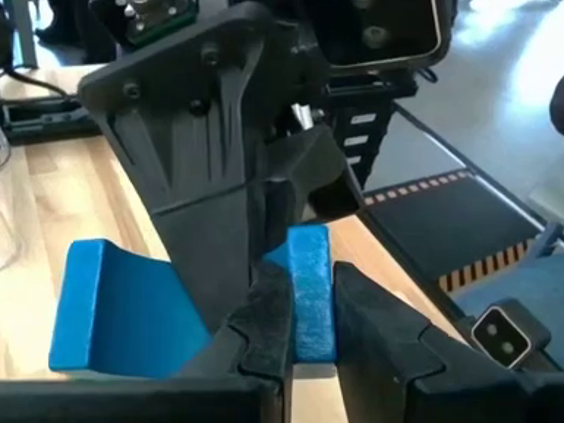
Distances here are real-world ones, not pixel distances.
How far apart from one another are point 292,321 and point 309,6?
11.8cm

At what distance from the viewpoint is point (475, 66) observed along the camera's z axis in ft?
10.297

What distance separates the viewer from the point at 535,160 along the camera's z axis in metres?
2.329

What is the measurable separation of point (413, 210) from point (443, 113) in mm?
942

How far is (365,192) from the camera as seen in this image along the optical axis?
189.0cm

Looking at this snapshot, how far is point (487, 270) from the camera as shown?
1665 millimetres

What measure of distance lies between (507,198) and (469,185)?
16.4cm

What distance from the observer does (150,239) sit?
45.9cm

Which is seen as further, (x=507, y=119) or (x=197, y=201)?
(x=507, y=119)

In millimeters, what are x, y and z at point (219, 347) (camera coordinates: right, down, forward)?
(-9, 19, 67)

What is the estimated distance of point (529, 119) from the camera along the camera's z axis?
2.665 metres

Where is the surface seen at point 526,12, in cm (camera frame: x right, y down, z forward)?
(221.0, -180.4, 432.3)

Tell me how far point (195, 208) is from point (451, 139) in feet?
7.894

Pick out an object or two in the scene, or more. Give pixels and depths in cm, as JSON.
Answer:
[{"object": "blue block", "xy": [308, 294], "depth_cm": 9.9}]

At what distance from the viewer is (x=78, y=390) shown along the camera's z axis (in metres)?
0.035

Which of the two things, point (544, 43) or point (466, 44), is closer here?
point (466, 44)

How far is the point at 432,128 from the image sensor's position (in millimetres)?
2410

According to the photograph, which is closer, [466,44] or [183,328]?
[183,328]
